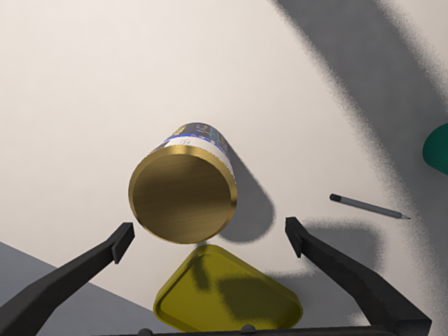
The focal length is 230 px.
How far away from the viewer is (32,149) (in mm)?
244

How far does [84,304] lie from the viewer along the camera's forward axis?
1.245 metres

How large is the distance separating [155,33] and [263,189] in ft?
0.639

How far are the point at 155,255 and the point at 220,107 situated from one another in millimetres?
200

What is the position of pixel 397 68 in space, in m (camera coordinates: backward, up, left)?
(-0.232, 0.101, -0.176)

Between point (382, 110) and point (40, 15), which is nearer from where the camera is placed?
point (40, 15)

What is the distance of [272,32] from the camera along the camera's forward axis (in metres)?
0.218

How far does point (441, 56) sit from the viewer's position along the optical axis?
22.9 cm

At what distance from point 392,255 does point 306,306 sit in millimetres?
136

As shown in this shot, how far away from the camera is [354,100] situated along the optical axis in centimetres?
24.0

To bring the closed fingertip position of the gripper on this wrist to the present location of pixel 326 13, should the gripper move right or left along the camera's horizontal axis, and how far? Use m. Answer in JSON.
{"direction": "right", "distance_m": 0.107}

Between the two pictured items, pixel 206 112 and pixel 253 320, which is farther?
pixel 253 320

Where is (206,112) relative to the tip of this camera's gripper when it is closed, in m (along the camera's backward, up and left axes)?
(-0.077, 0.099, 0.008)

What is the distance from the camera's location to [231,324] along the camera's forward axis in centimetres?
32.6

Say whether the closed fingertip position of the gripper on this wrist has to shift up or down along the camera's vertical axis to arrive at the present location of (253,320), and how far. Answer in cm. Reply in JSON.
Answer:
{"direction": "down", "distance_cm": 17.7}

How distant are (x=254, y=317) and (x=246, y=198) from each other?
185mm

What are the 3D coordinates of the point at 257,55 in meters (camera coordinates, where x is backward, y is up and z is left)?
(-0.224, 0.110, -0.033)

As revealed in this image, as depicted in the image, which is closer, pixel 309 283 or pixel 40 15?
pixel 40 15

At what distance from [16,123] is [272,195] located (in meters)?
0.285

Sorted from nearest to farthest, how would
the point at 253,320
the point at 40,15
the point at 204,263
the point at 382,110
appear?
the point at 40,15, the point at 382,110, the point at 204,263, the point at 253,320

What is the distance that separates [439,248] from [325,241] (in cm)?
15.5

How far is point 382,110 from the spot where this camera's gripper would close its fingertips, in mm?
224

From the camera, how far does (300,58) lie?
0.740ft

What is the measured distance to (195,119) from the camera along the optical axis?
0.240m

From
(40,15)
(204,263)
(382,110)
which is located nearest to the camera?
(40,15)

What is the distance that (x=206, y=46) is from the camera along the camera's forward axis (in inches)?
8.64

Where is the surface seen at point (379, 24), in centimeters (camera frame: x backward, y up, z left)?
(-21.9, 13.8, -15.0)
